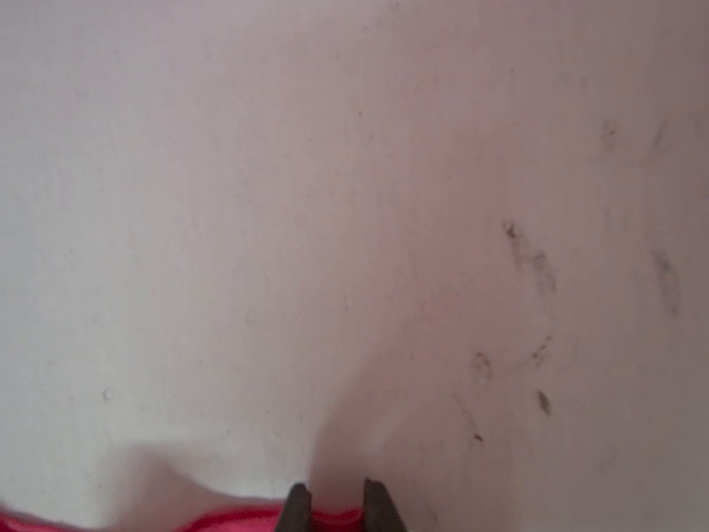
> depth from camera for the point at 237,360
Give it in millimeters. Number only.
101
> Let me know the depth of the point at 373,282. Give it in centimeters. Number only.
9.4
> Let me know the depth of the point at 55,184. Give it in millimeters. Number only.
108
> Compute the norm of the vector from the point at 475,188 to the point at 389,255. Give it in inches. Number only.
0.9
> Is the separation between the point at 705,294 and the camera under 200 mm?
yes
